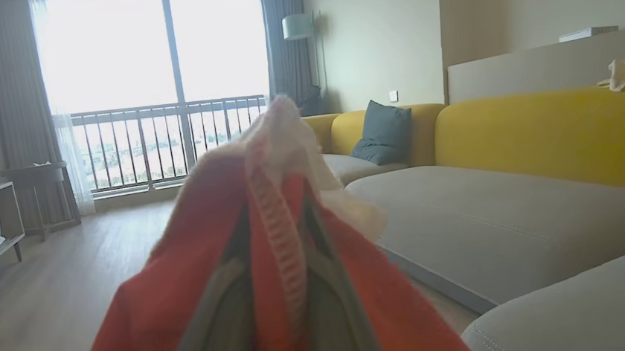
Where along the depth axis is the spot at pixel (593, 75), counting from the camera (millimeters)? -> The camera is 1410 millimeters from the spot at pixel (593, 75).
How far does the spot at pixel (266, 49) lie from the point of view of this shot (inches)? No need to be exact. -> That's 141 inches.
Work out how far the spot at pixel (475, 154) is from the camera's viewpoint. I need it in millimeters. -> The camera is 1663 millimeters from the spot at pixel (475, 154).
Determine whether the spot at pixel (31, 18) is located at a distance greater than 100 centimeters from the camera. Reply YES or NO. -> YES.
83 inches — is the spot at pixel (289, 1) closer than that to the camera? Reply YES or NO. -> NO.
